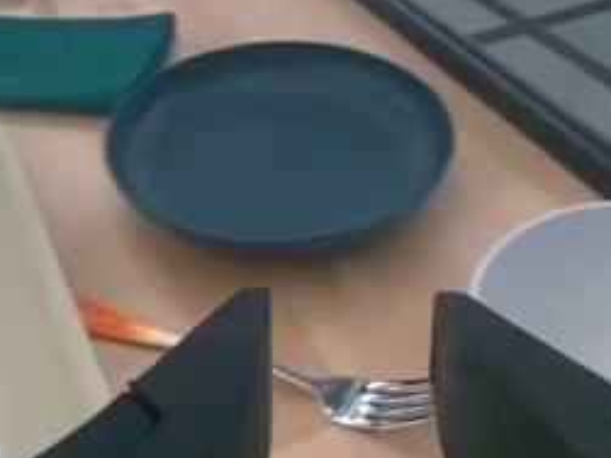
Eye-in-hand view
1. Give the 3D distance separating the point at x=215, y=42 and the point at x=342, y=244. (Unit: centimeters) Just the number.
27.1
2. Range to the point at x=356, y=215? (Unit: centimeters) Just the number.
43.8
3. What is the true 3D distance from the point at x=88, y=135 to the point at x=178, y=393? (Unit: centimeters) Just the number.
45.6
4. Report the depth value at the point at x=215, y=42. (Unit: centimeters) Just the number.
60.3
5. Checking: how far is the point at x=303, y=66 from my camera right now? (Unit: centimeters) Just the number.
53.2
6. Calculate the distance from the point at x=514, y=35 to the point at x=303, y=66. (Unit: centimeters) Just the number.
220.5
